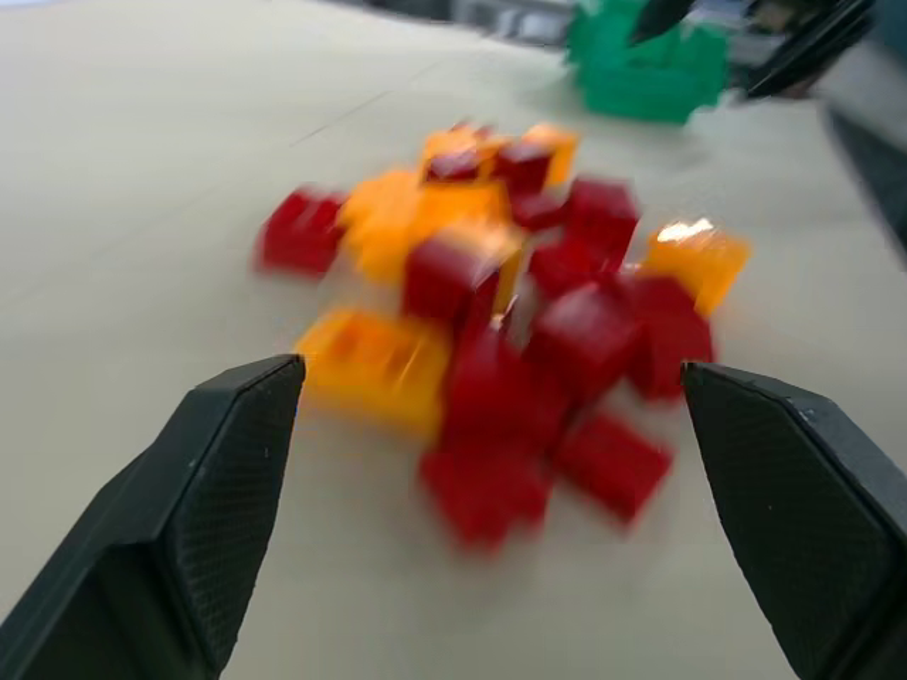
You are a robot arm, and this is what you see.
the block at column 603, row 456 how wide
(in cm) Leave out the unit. 3.1
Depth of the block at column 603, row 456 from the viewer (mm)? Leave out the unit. 179
